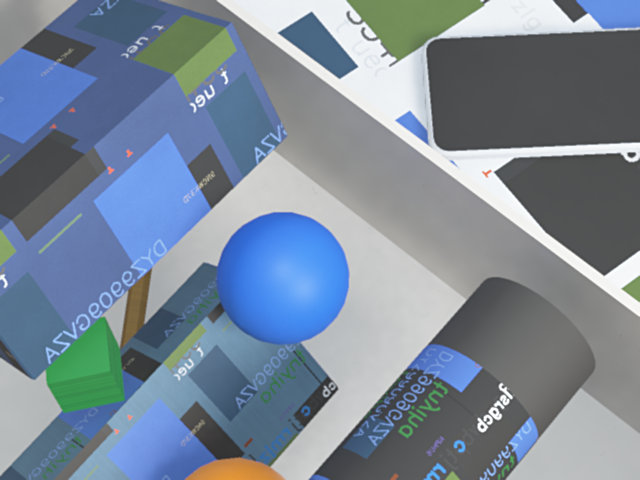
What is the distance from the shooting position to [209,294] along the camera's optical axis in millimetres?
617

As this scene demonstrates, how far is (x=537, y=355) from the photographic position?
1.810ft

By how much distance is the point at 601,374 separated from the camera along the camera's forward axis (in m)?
0.642

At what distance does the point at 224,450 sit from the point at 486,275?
147mm

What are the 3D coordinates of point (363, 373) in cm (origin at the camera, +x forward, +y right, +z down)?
(67.9, 2.1, 6.6)

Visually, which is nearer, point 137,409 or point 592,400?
point 137,409

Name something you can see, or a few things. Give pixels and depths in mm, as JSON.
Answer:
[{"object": "ball", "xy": [282, 278], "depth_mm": 560}]

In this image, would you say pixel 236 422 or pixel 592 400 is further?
pixel 592 400

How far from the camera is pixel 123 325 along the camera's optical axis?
0.683 metres

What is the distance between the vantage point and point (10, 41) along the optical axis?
2.336ft

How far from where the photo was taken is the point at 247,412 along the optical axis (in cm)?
62.2

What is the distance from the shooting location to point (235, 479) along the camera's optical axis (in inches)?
22.53

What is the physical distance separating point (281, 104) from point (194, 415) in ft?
0.522

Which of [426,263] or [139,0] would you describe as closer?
[139,0]

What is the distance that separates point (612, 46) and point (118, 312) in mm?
299

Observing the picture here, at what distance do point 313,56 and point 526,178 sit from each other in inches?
5.27

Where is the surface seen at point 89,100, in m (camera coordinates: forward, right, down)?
(0.572, -0.096, -0.058)

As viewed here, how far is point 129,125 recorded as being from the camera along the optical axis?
0.556m
